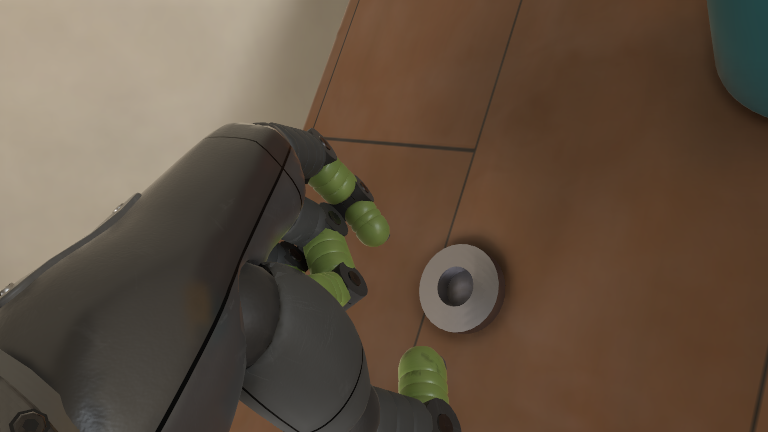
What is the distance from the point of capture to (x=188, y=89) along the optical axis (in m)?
0.508

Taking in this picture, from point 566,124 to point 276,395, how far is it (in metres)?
0.198

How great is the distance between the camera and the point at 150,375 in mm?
71

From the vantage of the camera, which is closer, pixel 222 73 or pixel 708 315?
pixel 708 315

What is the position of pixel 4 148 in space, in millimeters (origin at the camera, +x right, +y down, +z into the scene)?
(-313, -56, 401)

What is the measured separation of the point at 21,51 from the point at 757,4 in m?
0.486

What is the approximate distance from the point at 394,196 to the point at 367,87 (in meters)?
0.091

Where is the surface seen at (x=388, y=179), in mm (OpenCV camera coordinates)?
(3, -23, 300)

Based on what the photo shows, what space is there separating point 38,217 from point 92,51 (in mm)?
155

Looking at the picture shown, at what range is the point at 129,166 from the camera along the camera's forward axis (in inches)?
18.76

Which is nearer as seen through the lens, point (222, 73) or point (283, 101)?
point (222, 73)

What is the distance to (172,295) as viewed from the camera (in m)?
0.079

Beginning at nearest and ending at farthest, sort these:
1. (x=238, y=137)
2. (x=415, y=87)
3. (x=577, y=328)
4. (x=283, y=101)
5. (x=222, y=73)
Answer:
(x=238, y=137) → (x=577, y=328) → (x=415, y=87) → (x=222, y=73) → (x=283, y=101)

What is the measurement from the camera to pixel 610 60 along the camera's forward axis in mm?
238

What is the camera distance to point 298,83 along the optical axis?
61.2 cm

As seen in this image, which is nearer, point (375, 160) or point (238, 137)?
point (238, 137)

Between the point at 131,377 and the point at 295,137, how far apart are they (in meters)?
0.097

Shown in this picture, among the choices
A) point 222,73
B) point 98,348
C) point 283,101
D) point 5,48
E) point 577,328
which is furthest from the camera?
point 283,101

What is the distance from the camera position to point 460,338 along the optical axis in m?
0.240

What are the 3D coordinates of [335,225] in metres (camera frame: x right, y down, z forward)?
(-0.018, 0.004, 0.185)

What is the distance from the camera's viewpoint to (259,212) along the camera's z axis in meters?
0.110

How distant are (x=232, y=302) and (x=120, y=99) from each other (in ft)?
1.482

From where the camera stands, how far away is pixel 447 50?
304 mm
